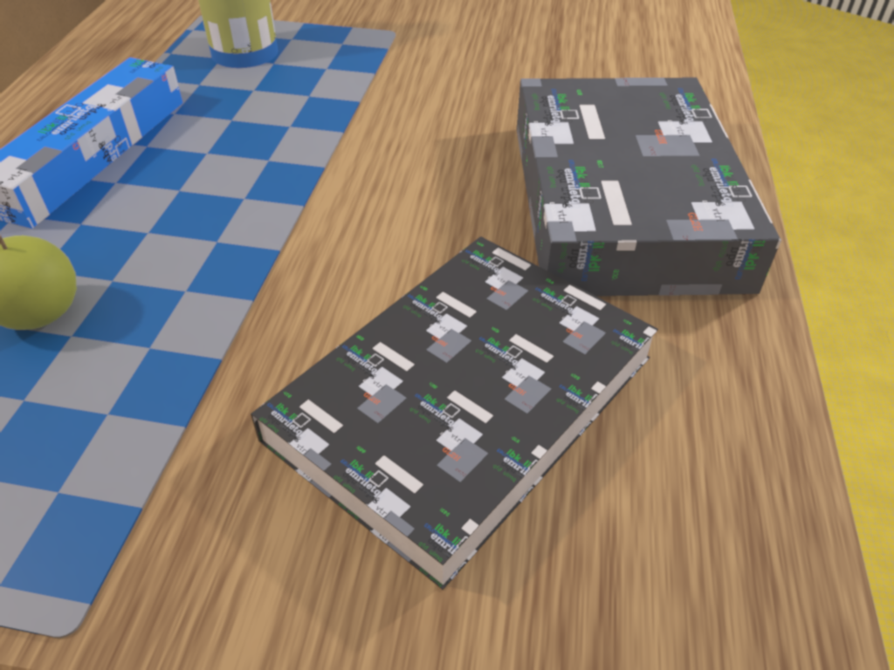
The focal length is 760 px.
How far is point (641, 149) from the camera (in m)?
0.558
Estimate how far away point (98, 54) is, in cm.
76.0
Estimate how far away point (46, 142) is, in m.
0.578
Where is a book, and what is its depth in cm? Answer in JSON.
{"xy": [455, 402], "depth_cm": 42.1}
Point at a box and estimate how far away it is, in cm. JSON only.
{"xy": [83, 139], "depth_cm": 58.8}
